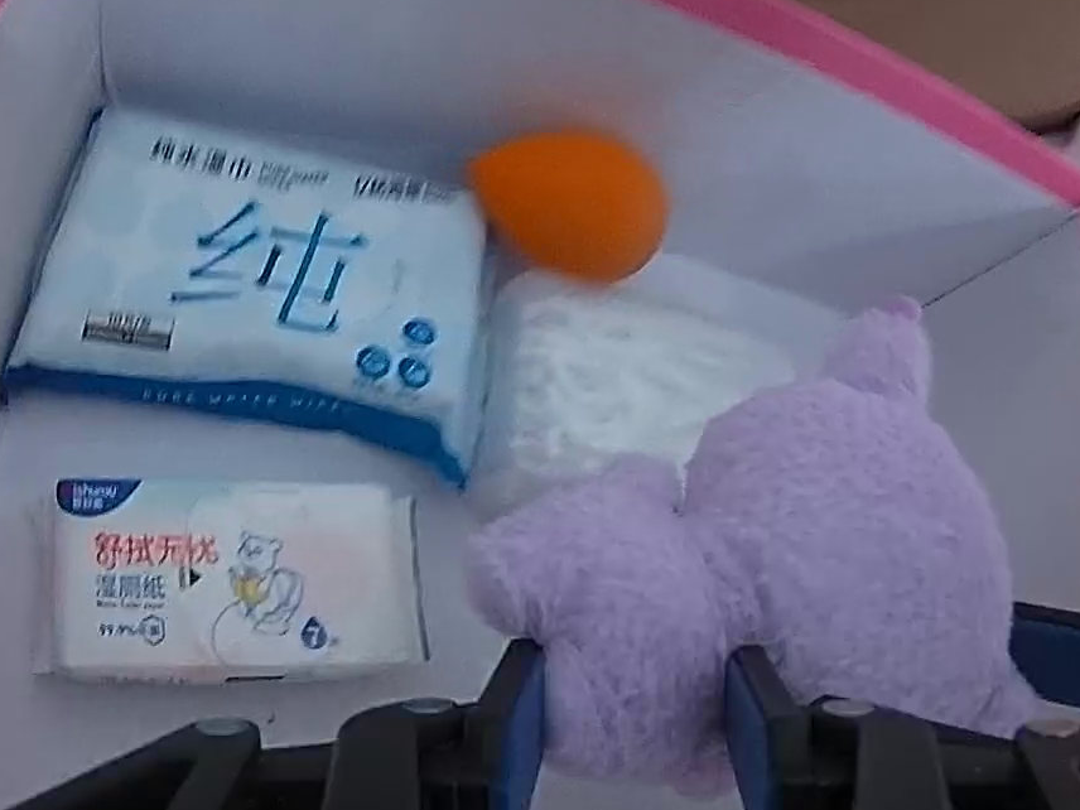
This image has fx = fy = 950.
Query: Suppose the blue-and-white soft tissue packet at x=212, y=269 is dragged straight away from the orange sponge. Which way does it move in the camera's view, left or right?
Result: left
Query: If we want the orange sponge and the blue-and-white soft tissue packet at x=212, y=269 less likely to touch, which way should the blue-and-white soft tissue packet at x=212, y=269 be nudged sideways in the picture, right or left?
Result: left
